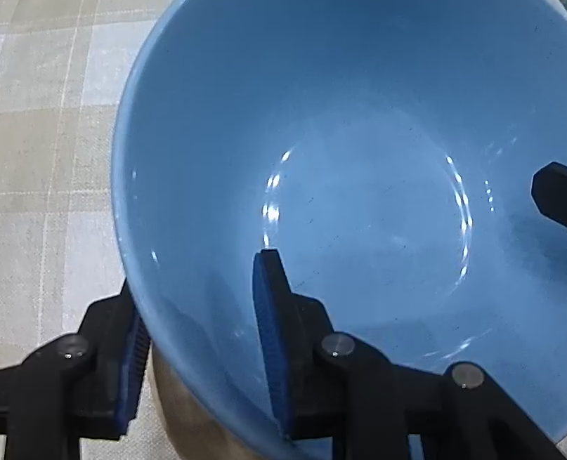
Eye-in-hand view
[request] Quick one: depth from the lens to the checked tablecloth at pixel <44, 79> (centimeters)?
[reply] 24.2 centimeters from the camera.
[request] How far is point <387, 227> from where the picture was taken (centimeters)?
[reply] Around 17.6 centimeters.
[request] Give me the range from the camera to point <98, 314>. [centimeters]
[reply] I'd say 8.7 centimeters.
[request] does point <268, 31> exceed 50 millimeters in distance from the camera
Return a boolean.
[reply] True
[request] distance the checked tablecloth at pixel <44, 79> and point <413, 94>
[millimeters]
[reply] That's roughly 230 millimeters.
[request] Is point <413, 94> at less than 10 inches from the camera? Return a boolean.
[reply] True
